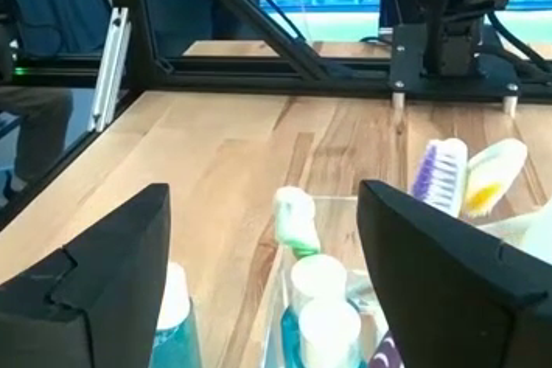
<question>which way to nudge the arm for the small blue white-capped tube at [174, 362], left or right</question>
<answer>Confirmed: left.</answer>
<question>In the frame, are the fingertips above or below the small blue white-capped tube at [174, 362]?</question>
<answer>In the frame, the fingertips are above the small blue white-capped tube at [174, 362].</answer>
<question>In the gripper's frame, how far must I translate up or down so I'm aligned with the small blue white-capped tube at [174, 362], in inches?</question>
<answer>Go 5.3 inches down.</answer>
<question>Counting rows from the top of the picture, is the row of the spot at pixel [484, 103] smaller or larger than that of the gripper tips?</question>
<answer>The row number is smaller for the spot at pixel [484, 103].</answer>
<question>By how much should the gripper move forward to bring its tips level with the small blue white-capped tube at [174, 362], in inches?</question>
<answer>Approximately 3.2 inches.</answer>
